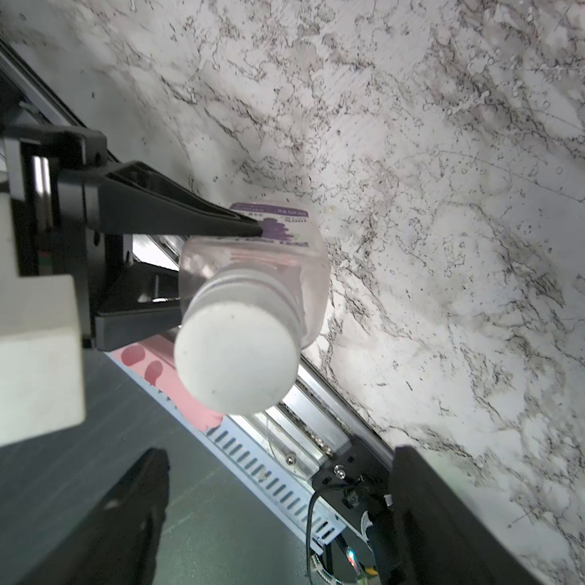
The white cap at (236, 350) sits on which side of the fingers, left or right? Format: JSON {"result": "left"}
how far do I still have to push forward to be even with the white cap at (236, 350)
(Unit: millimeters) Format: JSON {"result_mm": 24}
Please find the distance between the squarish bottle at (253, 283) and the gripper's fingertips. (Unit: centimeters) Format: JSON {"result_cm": 5.3}
